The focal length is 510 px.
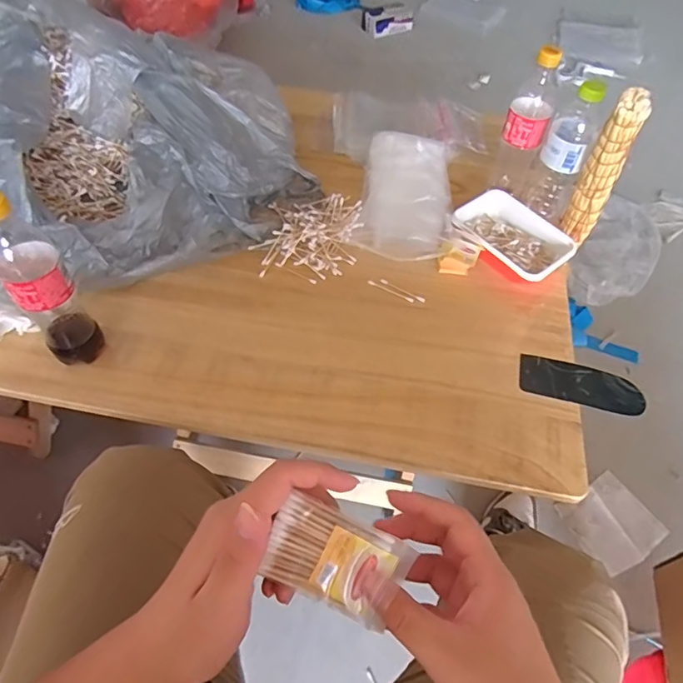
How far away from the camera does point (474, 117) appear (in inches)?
42.04

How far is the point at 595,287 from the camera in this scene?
4.965 ft

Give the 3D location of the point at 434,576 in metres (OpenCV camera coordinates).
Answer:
(0.065, 0.165, 0.360)

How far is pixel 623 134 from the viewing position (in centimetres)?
64.1

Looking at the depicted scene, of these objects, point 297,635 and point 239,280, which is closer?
point 239,280

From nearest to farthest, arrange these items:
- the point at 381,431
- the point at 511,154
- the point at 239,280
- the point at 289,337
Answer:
the point at 381,431 → the point at 289,337 → the point at 239,280 → the point at 511,154

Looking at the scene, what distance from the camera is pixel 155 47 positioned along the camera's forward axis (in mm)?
911

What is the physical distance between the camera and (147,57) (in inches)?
34.68

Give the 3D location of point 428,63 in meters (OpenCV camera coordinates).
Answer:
(0.441, -1.408, 2.608)

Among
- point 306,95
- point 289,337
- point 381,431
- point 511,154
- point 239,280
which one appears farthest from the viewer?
point 306,95

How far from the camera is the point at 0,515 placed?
1333 millimetres

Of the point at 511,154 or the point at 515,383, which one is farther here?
the point at 511,154

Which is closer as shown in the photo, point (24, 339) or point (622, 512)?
point (24, 339)

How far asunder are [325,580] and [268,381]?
1.223 feet

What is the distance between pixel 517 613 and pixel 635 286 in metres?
1.52

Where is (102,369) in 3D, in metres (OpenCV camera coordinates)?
(-0.319, 0.037, 0.687)

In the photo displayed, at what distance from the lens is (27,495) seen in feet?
4.43

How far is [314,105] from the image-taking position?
108.3 cm

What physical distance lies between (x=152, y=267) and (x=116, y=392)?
0.621 feet

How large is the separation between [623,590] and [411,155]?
37.09 inches

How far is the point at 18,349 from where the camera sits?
0.72 metres

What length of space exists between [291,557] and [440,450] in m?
0.34

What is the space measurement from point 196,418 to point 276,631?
0.59m
